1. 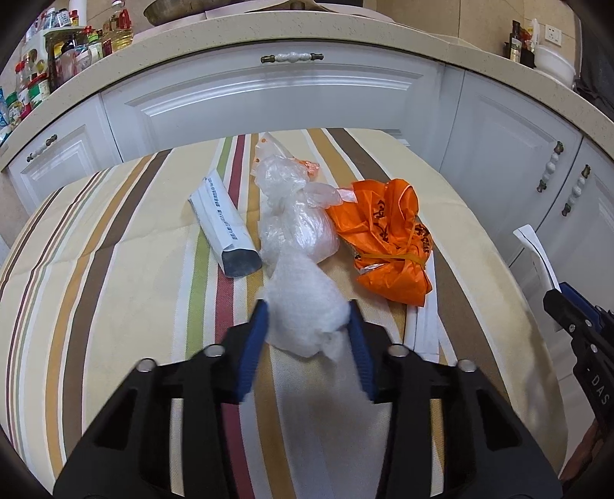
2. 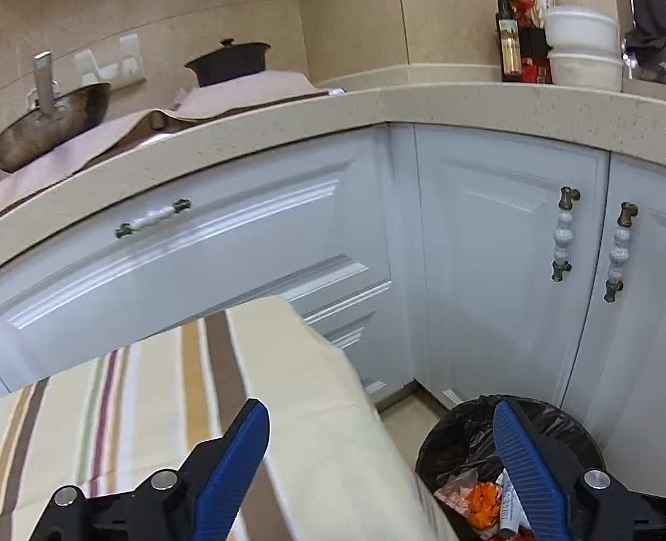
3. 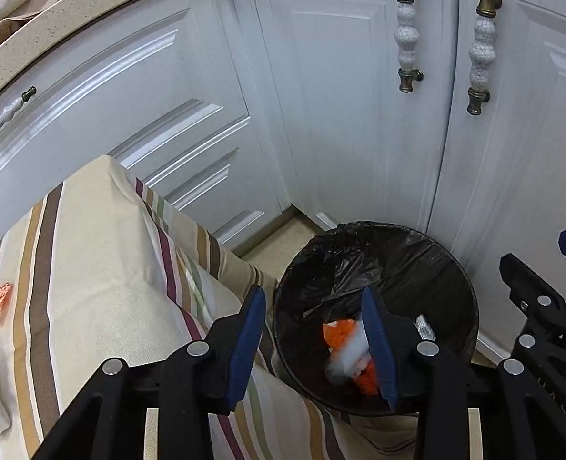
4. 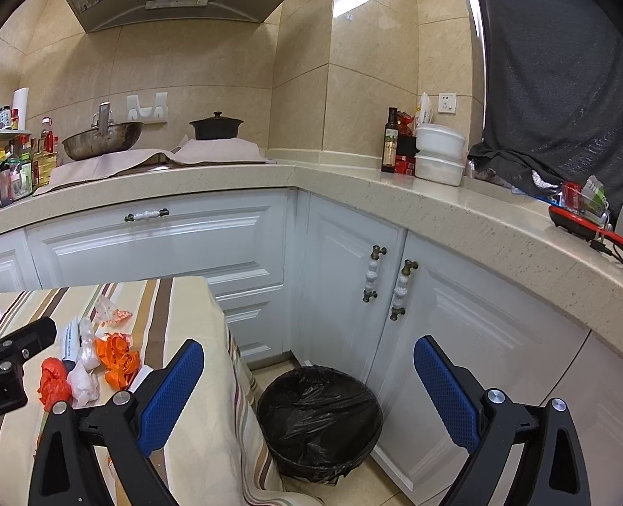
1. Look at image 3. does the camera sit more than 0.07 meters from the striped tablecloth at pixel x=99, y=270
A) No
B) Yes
B)
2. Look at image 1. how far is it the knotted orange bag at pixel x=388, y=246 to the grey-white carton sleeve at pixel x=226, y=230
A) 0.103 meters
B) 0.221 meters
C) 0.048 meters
A)
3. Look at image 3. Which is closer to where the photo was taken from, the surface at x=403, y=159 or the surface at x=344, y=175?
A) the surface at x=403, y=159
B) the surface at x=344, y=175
A)
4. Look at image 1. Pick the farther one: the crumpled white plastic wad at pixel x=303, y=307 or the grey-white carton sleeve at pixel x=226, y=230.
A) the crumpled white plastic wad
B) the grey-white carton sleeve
B)
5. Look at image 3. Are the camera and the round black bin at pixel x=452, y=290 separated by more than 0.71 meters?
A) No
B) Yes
A)
